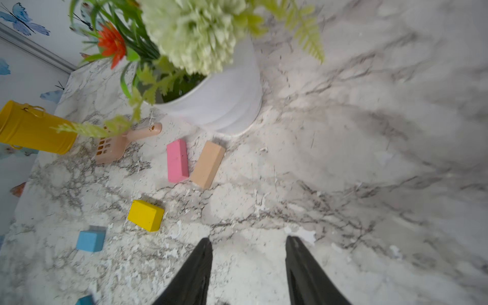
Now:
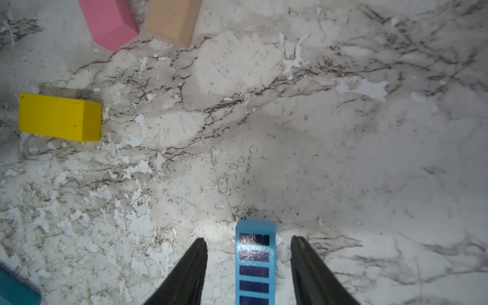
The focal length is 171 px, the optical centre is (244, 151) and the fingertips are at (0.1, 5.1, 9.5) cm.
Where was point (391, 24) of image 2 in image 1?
[317, 195]
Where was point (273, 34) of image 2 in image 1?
[251, 189]
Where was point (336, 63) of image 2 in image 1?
[284, 212]
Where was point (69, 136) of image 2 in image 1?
[145, 227]
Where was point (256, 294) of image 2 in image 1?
out of view
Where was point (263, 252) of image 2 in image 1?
out of view
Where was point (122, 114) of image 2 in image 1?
[172, 218]
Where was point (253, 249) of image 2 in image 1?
out of view
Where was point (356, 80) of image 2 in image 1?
[296, 226]
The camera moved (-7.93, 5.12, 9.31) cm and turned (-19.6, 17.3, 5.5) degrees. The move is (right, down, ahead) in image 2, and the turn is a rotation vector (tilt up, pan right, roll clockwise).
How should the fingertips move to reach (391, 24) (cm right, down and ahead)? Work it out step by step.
Same point in image 1: (317, 195)
Lens distortion: small
With the camera's turn undone = (317, 195) rotated by (19.6, -17.3, -5.5) degrees = (261, 130)
Parallax in x = 261 - 391 = -130 px
Pixels from centre = 261 - 244 = 17 px
Depth = (focal length * move right - pixels from centre * move ahead) / parallax = (171 * (-7.93) - 17 * 9.31) / (-130) = (-1356.03 - 158.27) / (-130) = -1514.3 / (-130) = 11.6 cm
Right of the camera: about 10.0 cm
Down from the camera: about -8.0 cm
From the fingertips = (right, down, depth) - fingertips = (10.0, -8.0, 11.6) - (0.1, 5.1, 9.5) = (9.9, -13.1, 2.1) cm
Between the fingers? no
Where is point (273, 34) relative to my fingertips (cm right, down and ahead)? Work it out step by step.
Same point in image 1: (251, 189)
Lens distortion: small, but non-square pixels can throw off triangulation
Depth: about 12.5 cm
Right of the camera: about 2.1 cm
Down from the camera: about -7.9 cm
From the fingertips = (right, down, depth) - fingertips = (2.1, -7.9, 12.5) - (0.1, 5.1, 9.5) = (2.0, -13.0, 3.0) cm
Between the fingers? no
